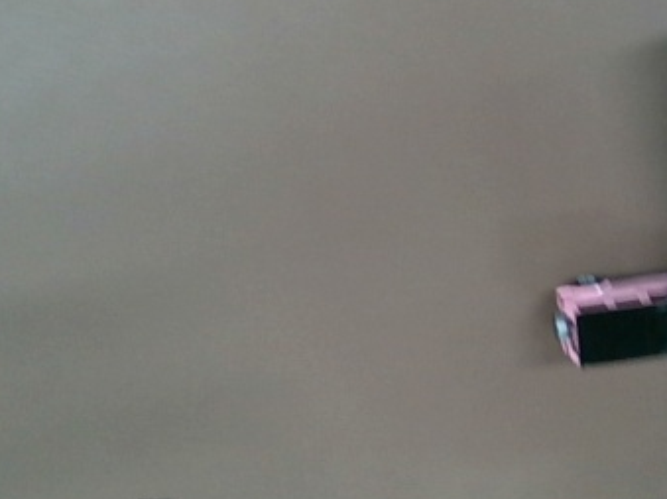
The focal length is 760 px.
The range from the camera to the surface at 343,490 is 61.1 cm.
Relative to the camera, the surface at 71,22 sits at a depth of 54.2 cm.
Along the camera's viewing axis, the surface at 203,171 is 55.6 cm out.
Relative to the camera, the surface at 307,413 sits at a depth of 59.7 cm.
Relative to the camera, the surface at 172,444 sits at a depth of 62.1 cm.
